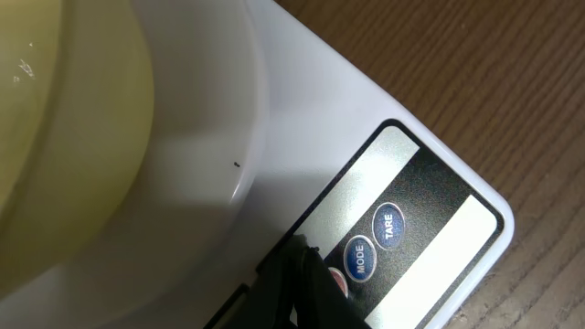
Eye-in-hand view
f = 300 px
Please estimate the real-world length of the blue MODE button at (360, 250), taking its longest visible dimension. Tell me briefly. End to end, the blue MODE button at (360, 250) spans about 1.5 cm.
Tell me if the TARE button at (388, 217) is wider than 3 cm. nope
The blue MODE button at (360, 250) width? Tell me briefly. The width of the blue MODE button at (360, 250) is 1.1 cm.
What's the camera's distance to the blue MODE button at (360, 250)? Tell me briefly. The range from the camera to the blue MODE button at (360, 250) is 9.7 cm.
